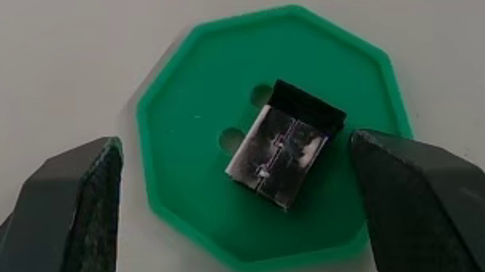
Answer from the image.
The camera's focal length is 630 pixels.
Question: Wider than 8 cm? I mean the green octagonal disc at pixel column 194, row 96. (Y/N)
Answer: N.

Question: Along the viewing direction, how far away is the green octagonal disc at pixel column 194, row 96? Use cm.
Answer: 11.3 cm.

